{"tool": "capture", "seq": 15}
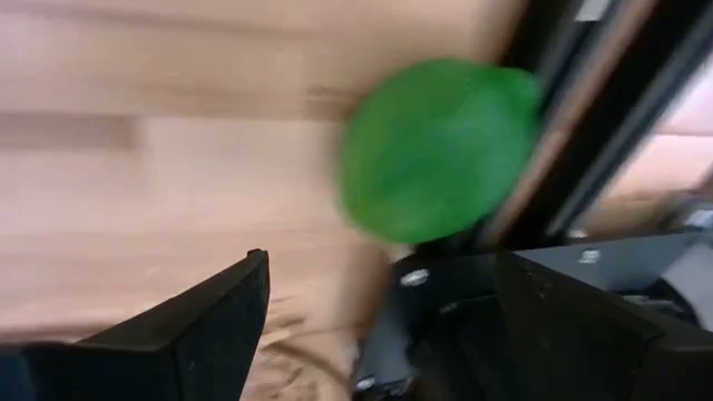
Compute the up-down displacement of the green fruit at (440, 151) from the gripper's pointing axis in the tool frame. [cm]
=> up by 3.4
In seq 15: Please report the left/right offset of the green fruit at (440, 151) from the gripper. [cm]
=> right by 1.4
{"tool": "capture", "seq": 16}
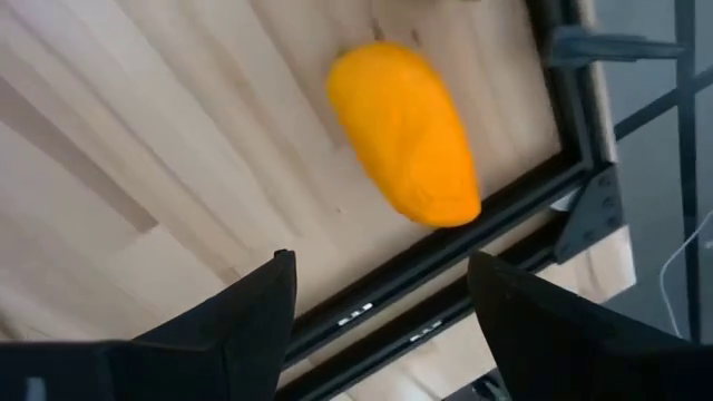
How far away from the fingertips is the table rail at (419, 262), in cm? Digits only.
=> 15.3
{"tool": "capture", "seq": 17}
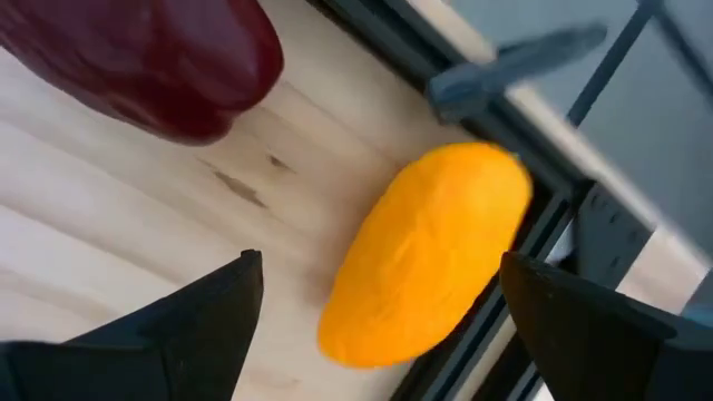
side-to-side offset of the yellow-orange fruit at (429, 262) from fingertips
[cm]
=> right by 1.9
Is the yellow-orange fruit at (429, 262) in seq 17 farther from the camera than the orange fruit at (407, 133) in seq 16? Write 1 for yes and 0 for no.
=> 0
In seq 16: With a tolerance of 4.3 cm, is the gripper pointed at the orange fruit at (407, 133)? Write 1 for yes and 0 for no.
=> 1
